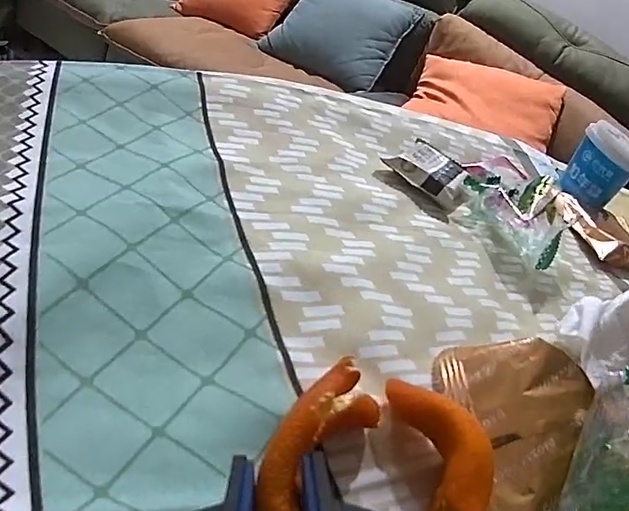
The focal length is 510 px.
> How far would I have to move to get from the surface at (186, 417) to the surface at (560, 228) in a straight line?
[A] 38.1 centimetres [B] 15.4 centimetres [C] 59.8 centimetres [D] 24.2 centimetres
D
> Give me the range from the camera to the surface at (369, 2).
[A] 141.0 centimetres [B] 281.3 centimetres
A
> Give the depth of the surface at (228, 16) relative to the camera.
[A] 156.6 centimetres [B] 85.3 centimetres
A
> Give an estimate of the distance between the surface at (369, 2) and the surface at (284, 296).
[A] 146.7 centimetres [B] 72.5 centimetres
A
